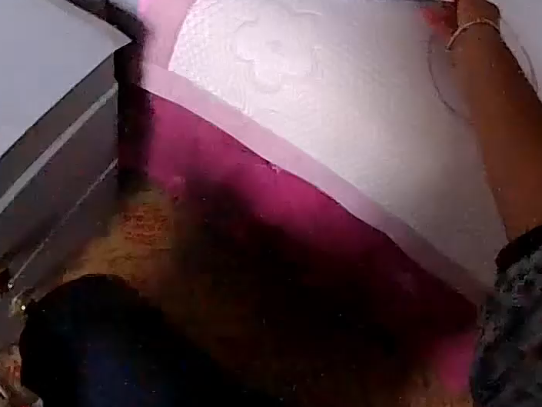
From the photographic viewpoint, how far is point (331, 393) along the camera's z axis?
687 mm

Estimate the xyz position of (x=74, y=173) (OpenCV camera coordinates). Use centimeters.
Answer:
(-23.7, -3.6, 54.0)

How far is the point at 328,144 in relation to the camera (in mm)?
526

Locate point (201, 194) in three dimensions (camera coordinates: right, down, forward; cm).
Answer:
(-11.2, -1.5, 76.1)

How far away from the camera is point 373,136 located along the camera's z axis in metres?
0.507

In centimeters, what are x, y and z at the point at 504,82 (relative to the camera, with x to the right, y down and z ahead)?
(22.9, -11.5, 40.9)

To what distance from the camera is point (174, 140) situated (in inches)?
27.43

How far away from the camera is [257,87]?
20.30 inches

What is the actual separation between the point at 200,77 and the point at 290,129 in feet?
0.397

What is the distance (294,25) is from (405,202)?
233mm

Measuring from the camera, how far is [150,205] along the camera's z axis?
34.26 inches

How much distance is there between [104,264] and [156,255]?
10.7 centimetres

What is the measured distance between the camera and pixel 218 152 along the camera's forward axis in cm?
65.6

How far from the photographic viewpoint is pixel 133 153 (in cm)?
83.8

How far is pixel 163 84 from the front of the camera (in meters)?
0.564
